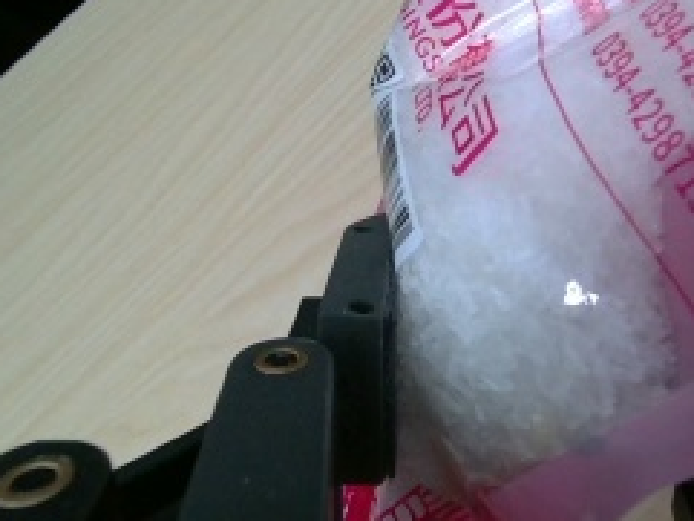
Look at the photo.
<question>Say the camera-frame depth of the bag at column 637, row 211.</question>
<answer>63 mm</answer>
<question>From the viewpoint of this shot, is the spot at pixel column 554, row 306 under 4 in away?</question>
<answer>Yes</answer>
